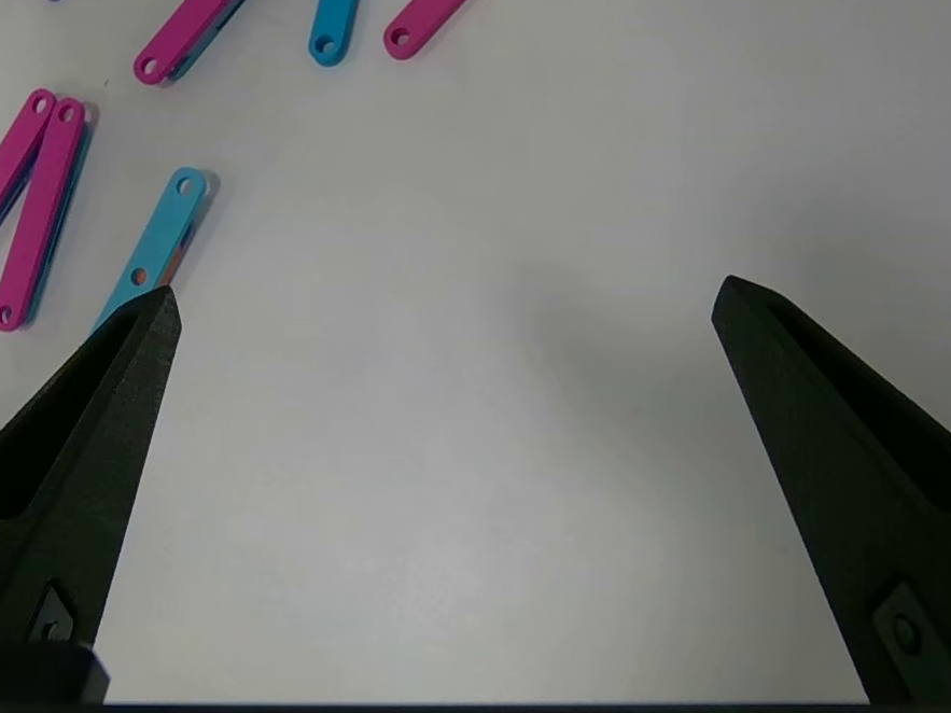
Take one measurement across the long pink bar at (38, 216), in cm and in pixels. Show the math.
Real size ≈ 12.8 cm
Endpoints: (5, 330), (73, 100)
Size in the image = sqrt((73 - 5)^2 + (330 - 100)^2) = 240 px
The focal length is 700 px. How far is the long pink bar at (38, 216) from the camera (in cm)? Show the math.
Distance from the camera = focal length * real size / size in the image = 700 * 12.8 / 240 = 37.3 cm
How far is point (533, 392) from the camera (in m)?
0.291
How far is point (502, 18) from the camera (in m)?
0.325
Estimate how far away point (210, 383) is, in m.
0.335
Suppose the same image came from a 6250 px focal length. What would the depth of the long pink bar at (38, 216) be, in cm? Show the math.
Distance from the camera = focal length * real size / size in the image = 6250 * 12.8 / 240 = 333.3 cm
